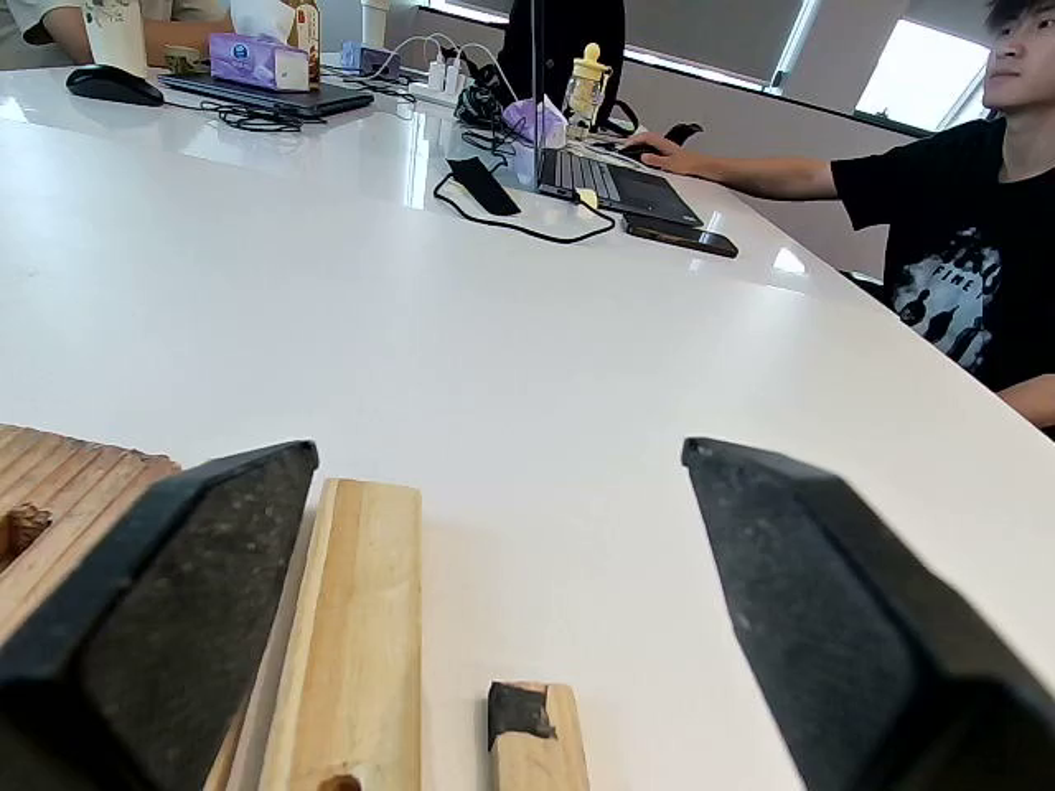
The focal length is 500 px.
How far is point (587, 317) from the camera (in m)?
0.400
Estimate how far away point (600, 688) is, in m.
0.165
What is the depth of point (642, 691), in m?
0.167
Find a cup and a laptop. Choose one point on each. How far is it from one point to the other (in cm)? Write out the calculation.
Cup: pixel (116, 37), depth ≈ 66.4 cm
Laptop: pixel (236, 91), depth ≈ 71.5 cm
Gap in the image plane ≈ 15.3 cm
Depth gap = 71.5 − 66.4 = 5.1 cm
Straight-line distance = √(gap in the image plane² + depth gap²) = √(15.3² + 5.1²) = 16.1 cm
